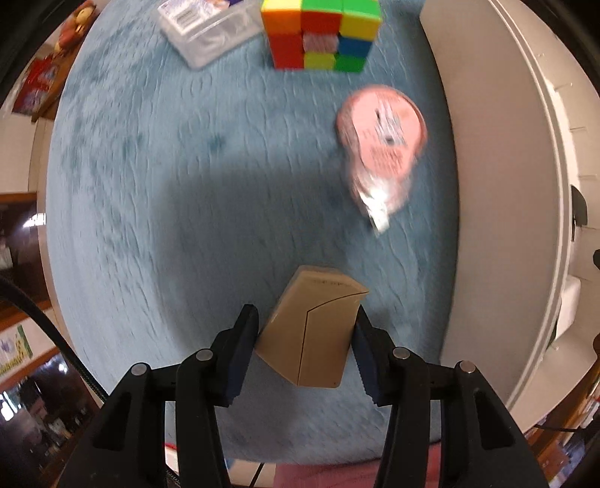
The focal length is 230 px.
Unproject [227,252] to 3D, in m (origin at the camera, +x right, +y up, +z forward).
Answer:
(-0.036, 0.000, 0.108)

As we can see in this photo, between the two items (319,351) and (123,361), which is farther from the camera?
(123,361)

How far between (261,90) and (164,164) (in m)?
0.06

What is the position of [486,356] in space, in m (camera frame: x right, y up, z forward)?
(0.089, -0.050, 0.076)

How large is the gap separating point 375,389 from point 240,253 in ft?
0.27

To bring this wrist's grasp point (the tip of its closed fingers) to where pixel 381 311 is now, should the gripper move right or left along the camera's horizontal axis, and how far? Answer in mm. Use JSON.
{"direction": "right", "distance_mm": 42}

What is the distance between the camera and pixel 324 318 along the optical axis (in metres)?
0.10

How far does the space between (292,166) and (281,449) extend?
196 millimetres

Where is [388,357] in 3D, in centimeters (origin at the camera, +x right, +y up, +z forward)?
(3.2, -3.9, 7.4)

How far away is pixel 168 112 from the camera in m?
0.10

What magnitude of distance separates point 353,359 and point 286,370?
0.04 m

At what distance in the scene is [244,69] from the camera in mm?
92

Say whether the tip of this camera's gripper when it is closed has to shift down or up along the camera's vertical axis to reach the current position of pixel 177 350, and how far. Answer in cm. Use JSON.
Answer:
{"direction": "down", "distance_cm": 2.6}

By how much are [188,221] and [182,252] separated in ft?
0.05

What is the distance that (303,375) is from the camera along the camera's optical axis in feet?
0.33

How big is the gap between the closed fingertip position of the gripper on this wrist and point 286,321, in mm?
32

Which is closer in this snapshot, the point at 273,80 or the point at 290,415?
the point at 273,80

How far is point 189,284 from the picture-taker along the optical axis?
11.2cm

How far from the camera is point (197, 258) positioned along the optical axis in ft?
0.36

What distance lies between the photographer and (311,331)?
0.10 m

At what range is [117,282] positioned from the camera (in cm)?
11.4

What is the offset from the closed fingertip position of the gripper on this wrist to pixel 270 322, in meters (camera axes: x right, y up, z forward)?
(-0.014, 0.003, -0.030)

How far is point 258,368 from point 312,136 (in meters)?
0.12

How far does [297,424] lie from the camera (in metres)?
0.12

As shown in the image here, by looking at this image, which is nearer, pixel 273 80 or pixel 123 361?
pixel 273 80
